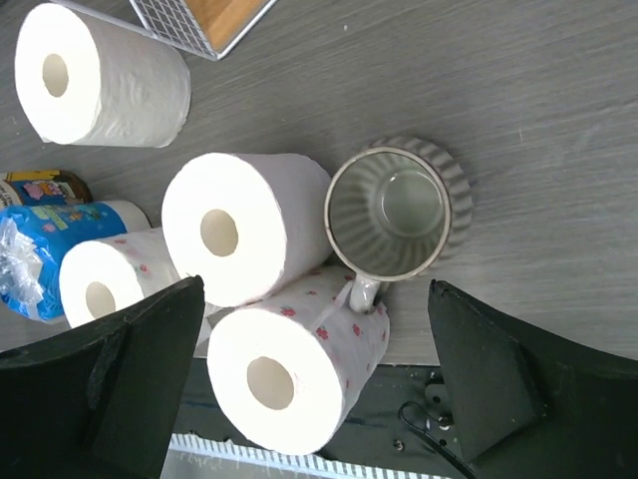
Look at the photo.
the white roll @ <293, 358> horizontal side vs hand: left
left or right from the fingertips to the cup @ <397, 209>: right
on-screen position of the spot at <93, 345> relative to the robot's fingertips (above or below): below
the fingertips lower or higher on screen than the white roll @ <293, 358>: higher
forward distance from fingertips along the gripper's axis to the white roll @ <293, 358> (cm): 2
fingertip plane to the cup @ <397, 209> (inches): 6
